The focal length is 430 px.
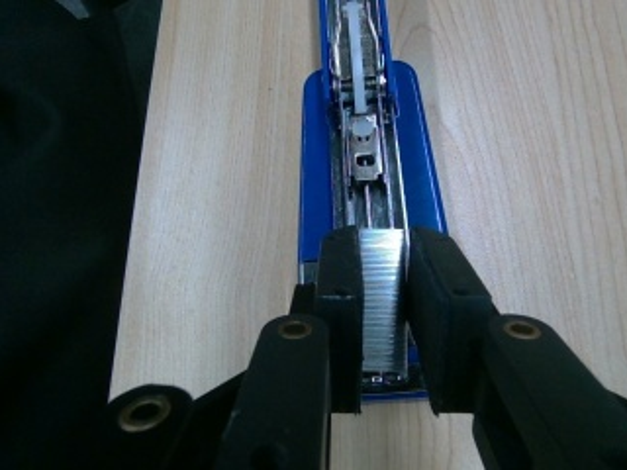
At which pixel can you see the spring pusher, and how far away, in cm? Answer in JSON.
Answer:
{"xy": [363, 147], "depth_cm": 14.5}

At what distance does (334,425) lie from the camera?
15.1 centimetres

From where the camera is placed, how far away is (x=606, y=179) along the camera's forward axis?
0.16 metres

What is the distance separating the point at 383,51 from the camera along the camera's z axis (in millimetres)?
154

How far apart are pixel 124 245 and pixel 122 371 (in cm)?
6.2

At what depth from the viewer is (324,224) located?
0.16 metres

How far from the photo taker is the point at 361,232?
4.06 inches

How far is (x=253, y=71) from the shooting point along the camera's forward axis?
0.20m

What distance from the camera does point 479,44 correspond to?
0.601 feet

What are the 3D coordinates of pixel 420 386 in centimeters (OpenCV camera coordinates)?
(3.5, 4.9, 13.5)

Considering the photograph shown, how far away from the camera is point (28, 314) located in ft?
0.62

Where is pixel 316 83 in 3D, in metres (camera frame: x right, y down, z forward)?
(0.002, -0.064, 0.178)

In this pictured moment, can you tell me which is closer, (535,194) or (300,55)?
(535,194)

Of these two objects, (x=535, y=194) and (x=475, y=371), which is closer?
(x=475, y=371)

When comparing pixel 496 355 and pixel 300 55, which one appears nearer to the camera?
pixel 496 355

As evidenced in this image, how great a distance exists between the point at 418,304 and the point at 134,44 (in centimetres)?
30.3

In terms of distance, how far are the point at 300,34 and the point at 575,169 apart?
0.444ft

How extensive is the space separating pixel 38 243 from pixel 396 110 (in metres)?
0.16
